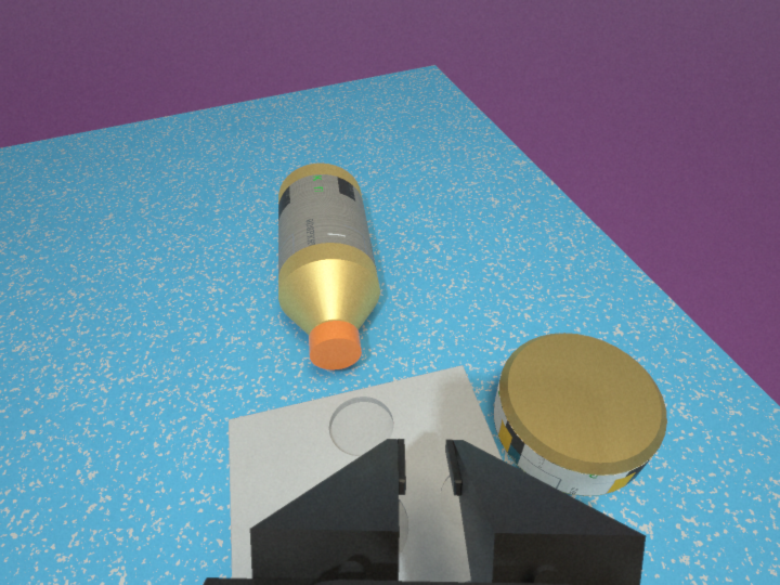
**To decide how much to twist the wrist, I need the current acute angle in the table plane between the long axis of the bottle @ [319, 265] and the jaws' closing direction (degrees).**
80°

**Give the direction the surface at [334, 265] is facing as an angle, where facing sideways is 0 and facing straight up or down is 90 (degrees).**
55°

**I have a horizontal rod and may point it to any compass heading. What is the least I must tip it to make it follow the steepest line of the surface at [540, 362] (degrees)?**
0°

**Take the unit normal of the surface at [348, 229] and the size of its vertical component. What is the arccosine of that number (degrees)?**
33°

